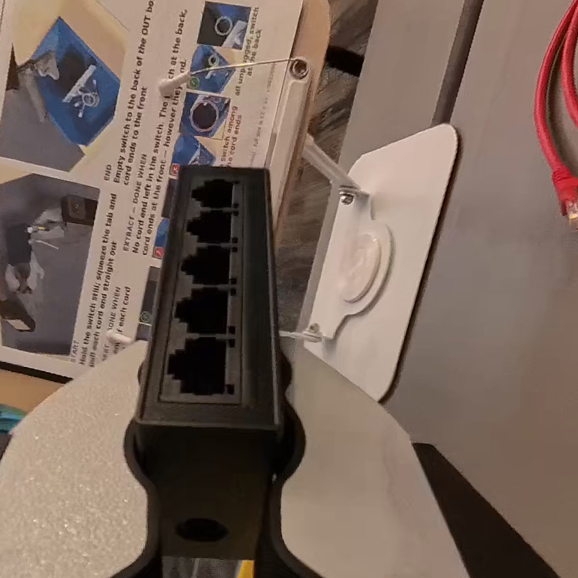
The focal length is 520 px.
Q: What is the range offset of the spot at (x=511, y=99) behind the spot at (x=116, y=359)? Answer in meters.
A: Roughly 0.286 m
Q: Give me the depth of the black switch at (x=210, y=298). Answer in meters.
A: Roughly 0.103 m
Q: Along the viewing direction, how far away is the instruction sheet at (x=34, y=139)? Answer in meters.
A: Roughly 0.366 m
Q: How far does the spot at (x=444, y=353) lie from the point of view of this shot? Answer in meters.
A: Roughly 0.377 m
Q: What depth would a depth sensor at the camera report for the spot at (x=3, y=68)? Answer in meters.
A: Roughly 0.369 m
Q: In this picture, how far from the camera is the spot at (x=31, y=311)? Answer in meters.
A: Roughly 0.360 m
